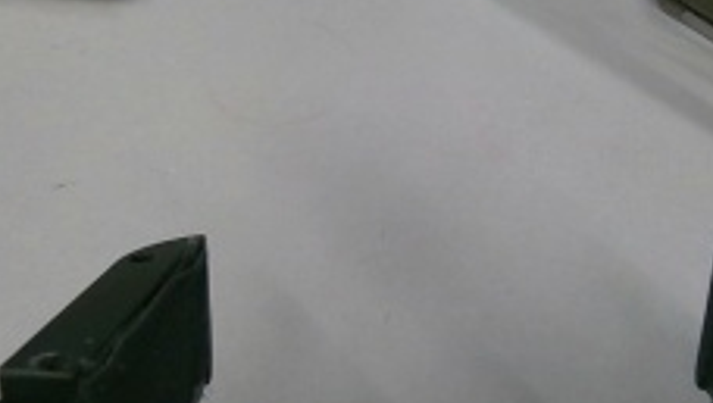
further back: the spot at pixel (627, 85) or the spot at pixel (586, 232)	the spot at pixel (627, 85)
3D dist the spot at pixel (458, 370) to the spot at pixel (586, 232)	1.7 inches
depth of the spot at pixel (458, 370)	4.9 inches
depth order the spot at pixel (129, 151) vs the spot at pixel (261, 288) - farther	the spot at pixel (129, 151)
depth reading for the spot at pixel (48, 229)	5.7 inches
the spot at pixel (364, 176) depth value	6.0 inches
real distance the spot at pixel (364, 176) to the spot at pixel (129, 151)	2.1 inches
